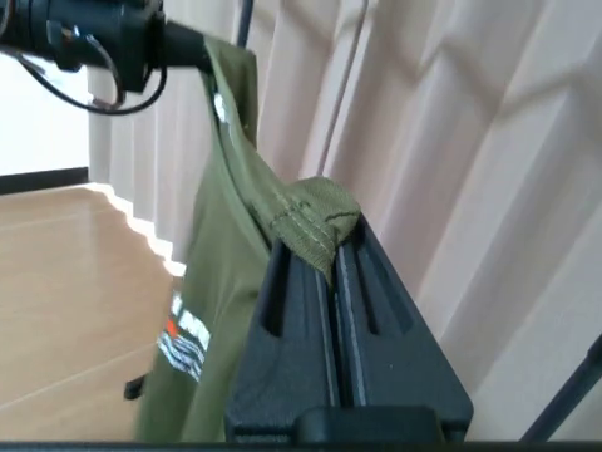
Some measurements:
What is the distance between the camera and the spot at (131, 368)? The camera is 108.5 cm from the spot at (131, 368).
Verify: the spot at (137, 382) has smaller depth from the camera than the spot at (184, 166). Yes.
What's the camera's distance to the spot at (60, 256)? The depth is 140.5 cm.
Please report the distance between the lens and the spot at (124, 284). It's roughly 135.8 cm from the lens.
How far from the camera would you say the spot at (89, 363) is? 107.4 cm or so.
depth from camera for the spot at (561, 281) Looks like 63.6 cm.
